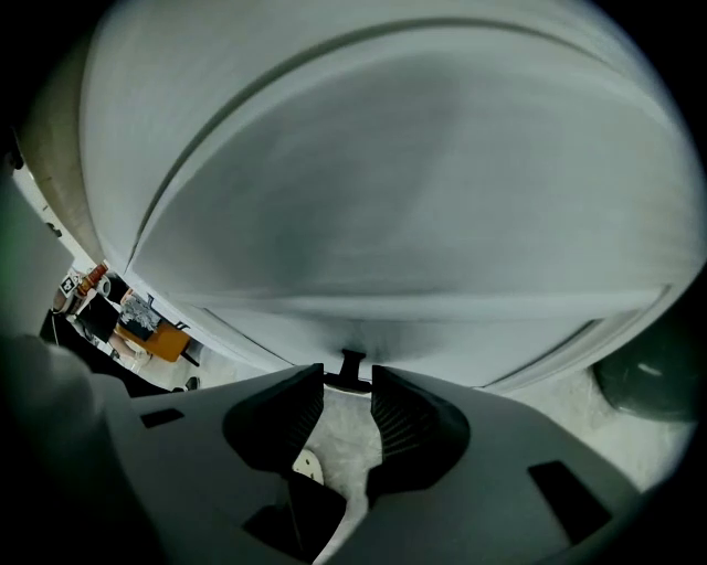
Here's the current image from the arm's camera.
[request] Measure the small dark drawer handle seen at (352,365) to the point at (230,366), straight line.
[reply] 38 inches
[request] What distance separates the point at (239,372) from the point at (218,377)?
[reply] 7 inches
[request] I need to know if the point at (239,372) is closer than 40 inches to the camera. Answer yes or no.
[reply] yes
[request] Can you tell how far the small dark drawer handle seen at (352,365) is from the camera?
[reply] 4 inches
